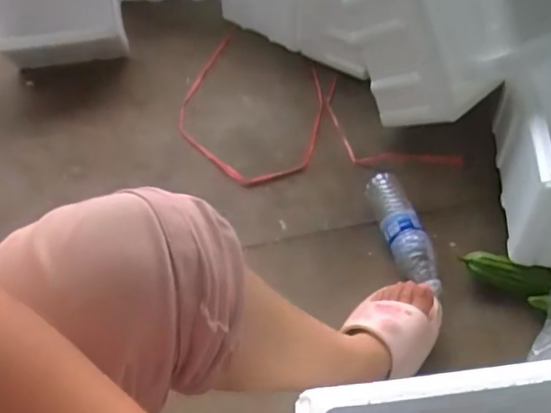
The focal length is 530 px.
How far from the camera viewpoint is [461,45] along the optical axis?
0.845 metres

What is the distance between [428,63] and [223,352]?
0.667 meters

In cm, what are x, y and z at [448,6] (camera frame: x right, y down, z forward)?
(26.1, -30.1, 79.6)

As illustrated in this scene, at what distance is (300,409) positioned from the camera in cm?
40.6

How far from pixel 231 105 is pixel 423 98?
428 millimetres

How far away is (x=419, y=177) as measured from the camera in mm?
937

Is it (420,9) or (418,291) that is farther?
(420,9)

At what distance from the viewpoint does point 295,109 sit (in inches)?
47.10

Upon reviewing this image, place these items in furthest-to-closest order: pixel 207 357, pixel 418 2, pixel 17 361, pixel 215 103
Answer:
pixel 215 103 → pixel 418 2 → pixel 207 357 → pixel 17 361

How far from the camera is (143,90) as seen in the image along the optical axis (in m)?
1.093

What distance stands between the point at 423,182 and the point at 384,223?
152mm

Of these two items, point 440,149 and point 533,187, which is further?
point 440,149

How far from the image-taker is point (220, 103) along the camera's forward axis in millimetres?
1154

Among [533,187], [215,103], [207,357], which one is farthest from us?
[215,103]

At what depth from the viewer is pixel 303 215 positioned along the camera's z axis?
34.87 inches

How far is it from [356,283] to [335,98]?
0.506 meters

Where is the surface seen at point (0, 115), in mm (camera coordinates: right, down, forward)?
(-559, -186, 1059)

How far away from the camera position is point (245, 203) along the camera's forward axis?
907 mm

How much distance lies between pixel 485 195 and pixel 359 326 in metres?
0.384

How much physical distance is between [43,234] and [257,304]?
0.635 feet

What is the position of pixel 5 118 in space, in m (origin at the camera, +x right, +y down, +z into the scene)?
(-0.548, -0.179, 1.057)

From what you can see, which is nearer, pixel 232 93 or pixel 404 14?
pixel 404 14

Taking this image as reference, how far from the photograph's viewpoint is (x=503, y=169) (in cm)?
90.0
